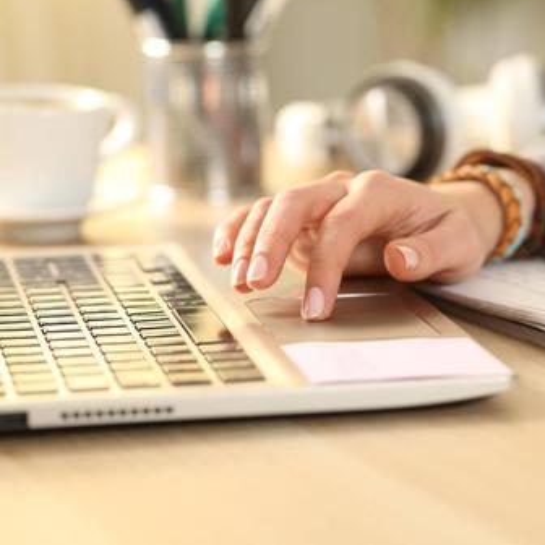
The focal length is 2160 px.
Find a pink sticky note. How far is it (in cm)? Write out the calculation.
Pixel: (393, 359)
Opposite edges: (291, 359), (502, 362)
Size in pixels = sqrt((502 - 291)**2 + (362 - 359)**2) = 211 px
Actual size ~ 7.7 cm
Depth = focal length * actual size / size in pixels = 2160 * 7.7 / 211 = 78.8 cm
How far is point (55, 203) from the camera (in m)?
1.154
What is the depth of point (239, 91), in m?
1.281
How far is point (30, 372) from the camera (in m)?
0.767
